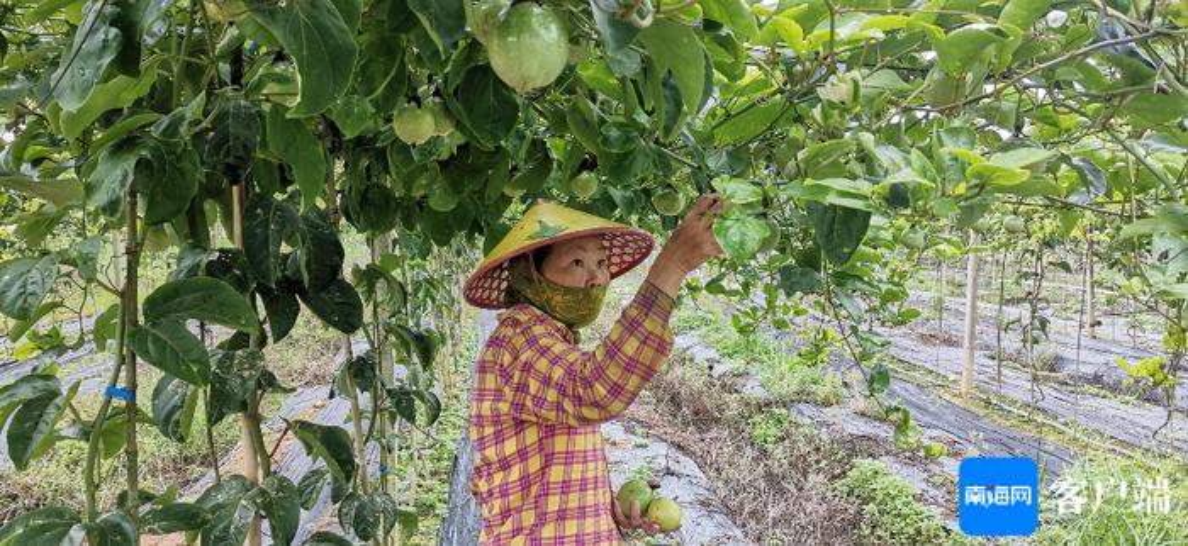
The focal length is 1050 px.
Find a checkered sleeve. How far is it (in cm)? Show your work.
Position in the image: (588, 372)
Endpoints: (508, 399), (669, 329)
Size in the image = sqrt((669 - 508)^2 + (399 - 329)^2) = 176 px
True size: about 34.9 cm
Depth = focal length * true size / size in the image = 1050 * 34.9 / 176 = 208.2 cm
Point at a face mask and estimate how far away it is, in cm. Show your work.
Position in the image: (554, 295)
Endpoints: (508, 277), (598, 312)
Size in the image = sqrt((598 - 508)^2 + (312 - 277)^2) = 97 px
True size: about 22.2 cm
Depth = focal length * true size / size in the image = 1050 * 22.2 / 97 = 240.3 cm
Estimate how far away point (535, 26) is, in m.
1.234
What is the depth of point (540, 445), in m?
2.394
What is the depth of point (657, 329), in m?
2.070
